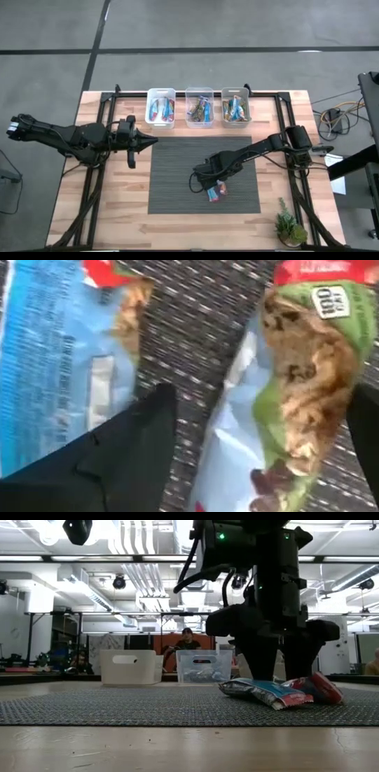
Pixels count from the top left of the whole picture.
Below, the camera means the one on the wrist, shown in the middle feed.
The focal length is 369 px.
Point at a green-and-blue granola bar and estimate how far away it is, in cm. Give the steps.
Location: (297, 393)
Edge pixels: (226, 378), (341, 424)
Size in the image = √((341 − 226)² + (424 − 378)²) = 124 px
Actual size ≈ 3.2 cm
Distance from the camera = focal length × actual size / size in the image = 369 × 3.2 / 124 = 9.5 cm
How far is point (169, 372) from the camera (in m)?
0.111
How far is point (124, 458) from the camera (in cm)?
6.5
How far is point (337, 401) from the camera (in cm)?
9.2
